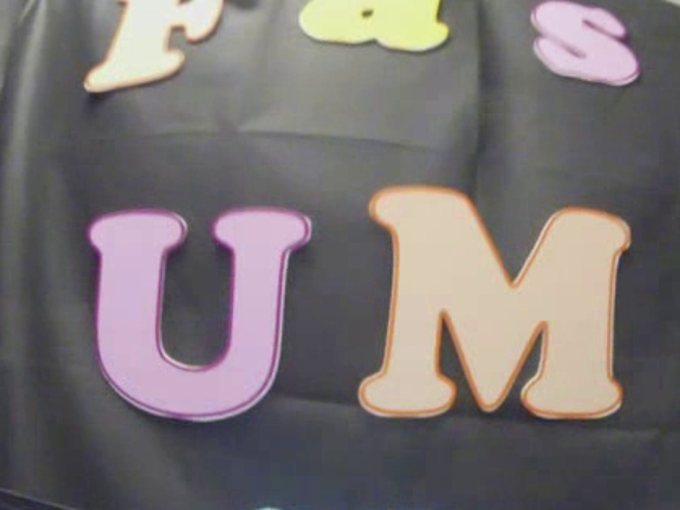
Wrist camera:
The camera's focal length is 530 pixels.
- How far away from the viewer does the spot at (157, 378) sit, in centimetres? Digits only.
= 62.7
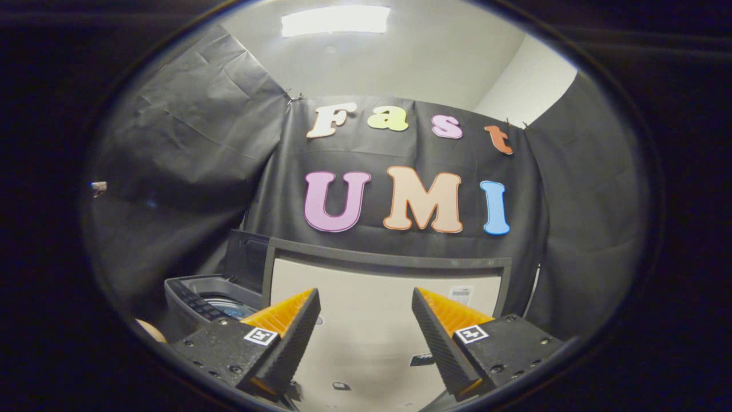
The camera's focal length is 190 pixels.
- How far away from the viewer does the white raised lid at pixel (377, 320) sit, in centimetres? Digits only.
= 21.4
